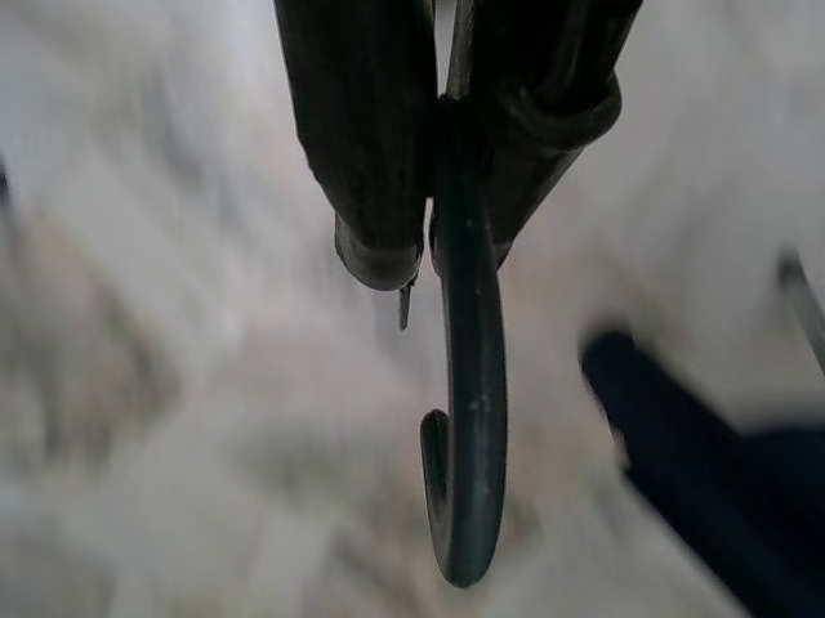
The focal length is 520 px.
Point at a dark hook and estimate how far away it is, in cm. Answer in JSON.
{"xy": [462, 443], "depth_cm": 5.6}
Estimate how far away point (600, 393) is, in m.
0.727
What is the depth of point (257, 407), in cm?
80.3
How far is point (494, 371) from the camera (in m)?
0.054
